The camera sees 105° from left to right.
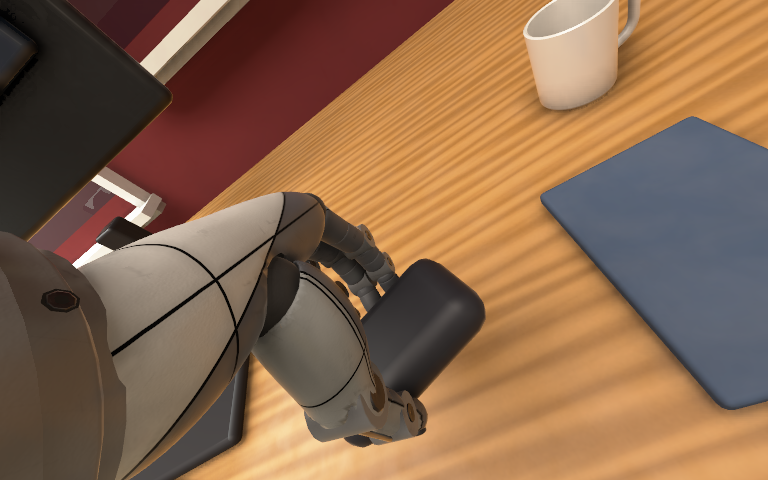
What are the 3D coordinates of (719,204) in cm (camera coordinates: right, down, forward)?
(24.2, -2.6, 21.2)

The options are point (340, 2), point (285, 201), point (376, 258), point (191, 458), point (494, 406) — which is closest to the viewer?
point (285, 201)

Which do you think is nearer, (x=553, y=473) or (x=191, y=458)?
(x=553, y=473)

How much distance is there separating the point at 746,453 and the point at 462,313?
0.566ft

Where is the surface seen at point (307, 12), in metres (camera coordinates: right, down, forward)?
(-0.282, -0.838, 1.083)

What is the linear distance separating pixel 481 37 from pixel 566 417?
0.660 m

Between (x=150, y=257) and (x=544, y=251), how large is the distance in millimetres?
297

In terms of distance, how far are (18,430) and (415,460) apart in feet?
0.889

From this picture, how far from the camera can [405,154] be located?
19.81 inches

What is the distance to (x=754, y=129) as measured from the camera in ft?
0.791

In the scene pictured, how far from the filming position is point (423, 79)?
0.628 metres

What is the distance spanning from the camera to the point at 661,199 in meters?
0.235

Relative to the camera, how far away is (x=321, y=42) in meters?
1.152

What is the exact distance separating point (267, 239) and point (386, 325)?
0.106m

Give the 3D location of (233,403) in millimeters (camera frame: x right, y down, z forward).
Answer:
(-188, 204, 367)

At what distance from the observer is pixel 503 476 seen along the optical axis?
20.6 cm

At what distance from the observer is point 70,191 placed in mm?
510

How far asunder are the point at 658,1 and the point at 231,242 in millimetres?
587

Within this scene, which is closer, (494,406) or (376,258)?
(376,258)

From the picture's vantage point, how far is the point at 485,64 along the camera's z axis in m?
0.525

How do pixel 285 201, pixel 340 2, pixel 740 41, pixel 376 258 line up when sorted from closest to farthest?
pixel 285 201, pixel 376 258, pixel 740 41, pixel 340 2

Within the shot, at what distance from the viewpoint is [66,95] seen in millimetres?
426

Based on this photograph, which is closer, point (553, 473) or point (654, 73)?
point (553, 473)
